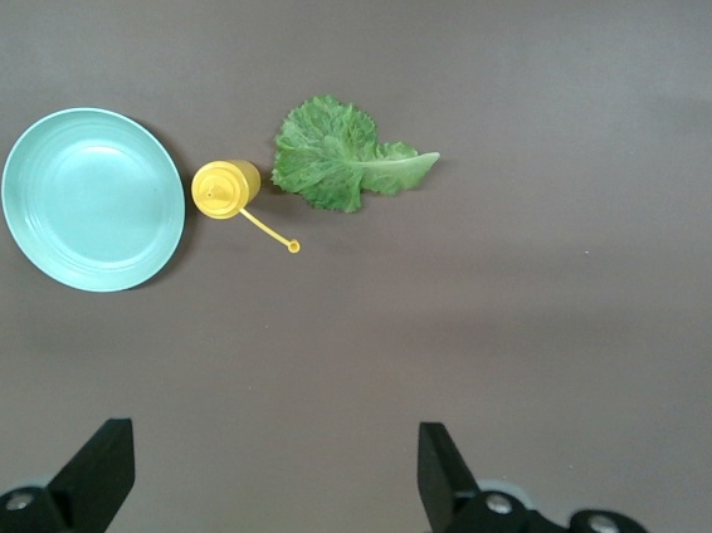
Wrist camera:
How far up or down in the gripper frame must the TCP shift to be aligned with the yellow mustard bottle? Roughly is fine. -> up by 3in
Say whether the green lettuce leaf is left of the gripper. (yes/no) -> no
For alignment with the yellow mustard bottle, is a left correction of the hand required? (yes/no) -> yes
